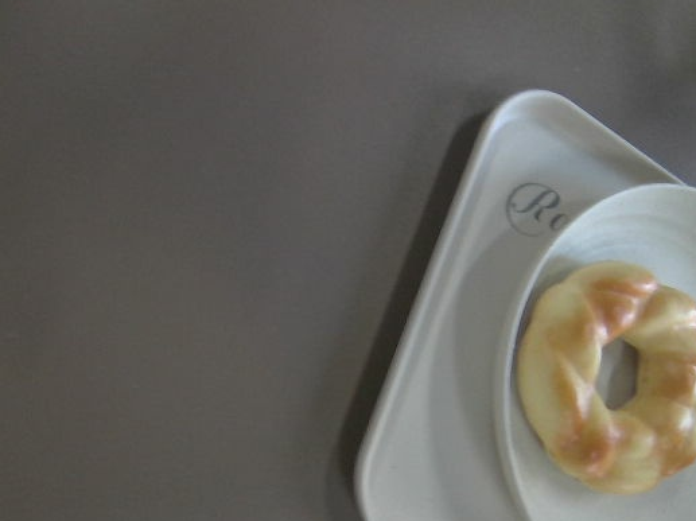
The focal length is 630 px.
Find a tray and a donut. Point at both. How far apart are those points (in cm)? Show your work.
Tray: pixel (436, 504), depth ≈ 27.1 cm
Donut: pixel (619, 450), depth ≈ 28.0 cm
Difference across the image ≈ 8.7 cm
Depth difference = 28.0 - 27.1 = 0.9 cm
Total distance = sqrt(difference across the image^2 + depth difference^2) = sqrt(8.7^2 + 0.9^2) = 8.7 cm
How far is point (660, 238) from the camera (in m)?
0.317
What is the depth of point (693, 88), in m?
0.333
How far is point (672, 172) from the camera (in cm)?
32.5
